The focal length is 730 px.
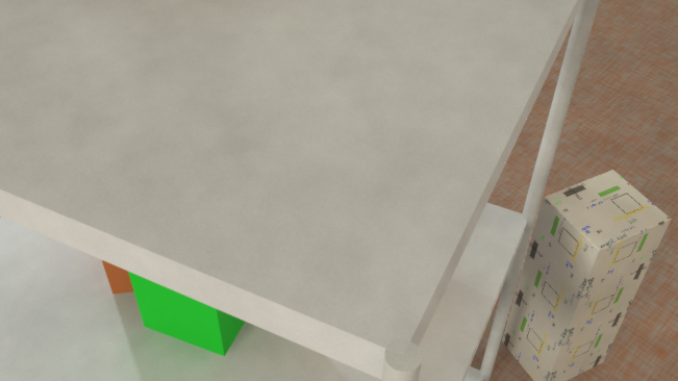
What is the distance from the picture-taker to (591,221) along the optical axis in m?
0.569

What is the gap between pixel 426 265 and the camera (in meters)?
0.227

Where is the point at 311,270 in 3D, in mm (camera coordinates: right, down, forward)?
(-8, 25, 226)

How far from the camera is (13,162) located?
0.851ft

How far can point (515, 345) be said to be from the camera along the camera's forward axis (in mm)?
707

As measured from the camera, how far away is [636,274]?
24.07 inches

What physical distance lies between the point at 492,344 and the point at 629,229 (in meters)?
0.159

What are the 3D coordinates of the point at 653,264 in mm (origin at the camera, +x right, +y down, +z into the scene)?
(343, 81, 804)

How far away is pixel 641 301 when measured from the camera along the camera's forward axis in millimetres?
768

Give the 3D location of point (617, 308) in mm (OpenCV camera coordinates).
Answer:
(242, 103, 640)

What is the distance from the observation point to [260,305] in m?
0.221

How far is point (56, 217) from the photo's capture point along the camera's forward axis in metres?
0.244

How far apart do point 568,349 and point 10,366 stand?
1.489ft

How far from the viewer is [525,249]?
1.824 ft
